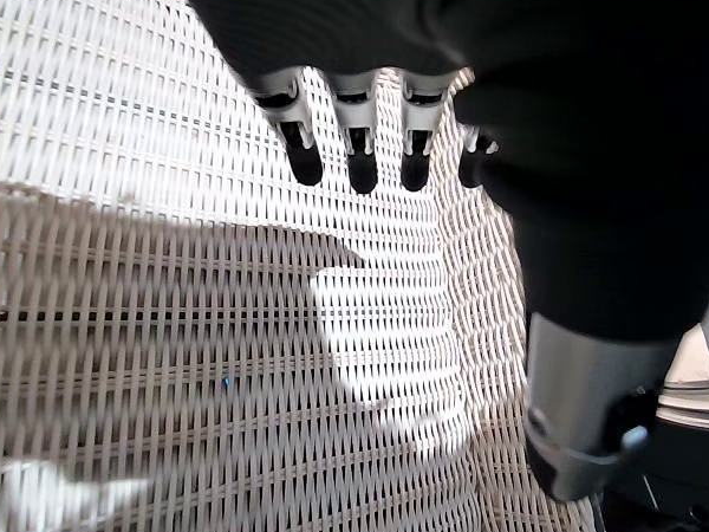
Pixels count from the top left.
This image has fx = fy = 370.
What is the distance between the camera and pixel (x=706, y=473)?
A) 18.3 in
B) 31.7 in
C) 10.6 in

C

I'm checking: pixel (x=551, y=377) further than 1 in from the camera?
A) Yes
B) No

A

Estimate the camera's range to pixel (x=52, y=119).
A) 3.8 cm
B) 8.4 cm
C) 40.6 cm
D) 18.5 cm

D

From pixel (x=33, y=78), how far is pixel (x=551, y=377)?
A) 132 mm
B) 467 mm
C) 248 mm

C

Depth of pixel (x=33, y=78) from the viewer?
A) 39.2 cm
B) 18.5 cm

B

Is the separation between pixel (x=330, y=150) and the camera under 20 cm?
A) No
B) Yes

A

